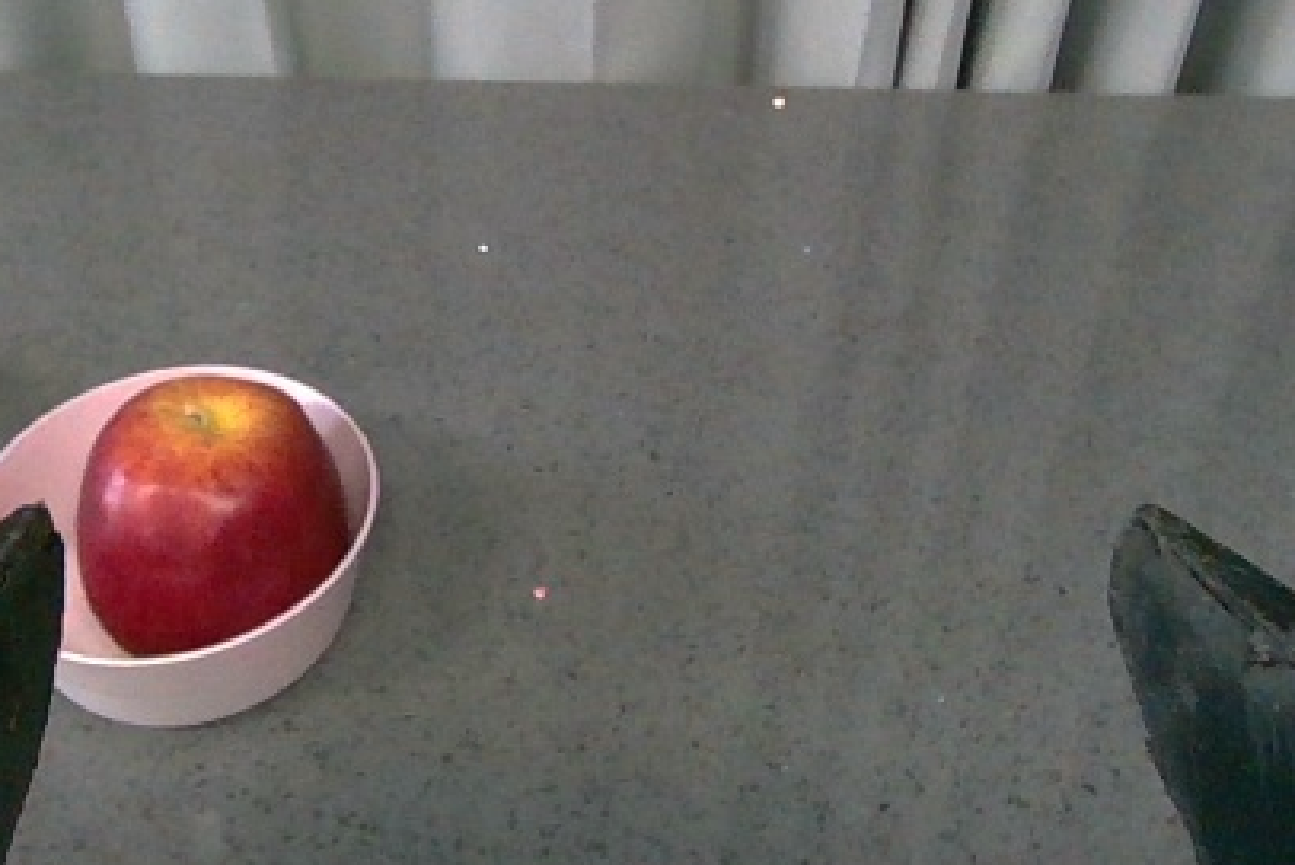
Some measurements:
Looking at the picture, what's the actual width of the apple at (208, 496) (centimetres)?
It's about 7.6 cm across.
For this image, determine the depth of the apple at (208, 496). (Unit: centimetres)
About 34.8 cm.
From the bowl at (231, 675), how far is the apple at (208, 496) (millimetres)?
~50 mm
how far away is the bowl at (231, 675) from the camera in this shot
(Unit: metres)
Roughly 0.350 m from the viewpoint.
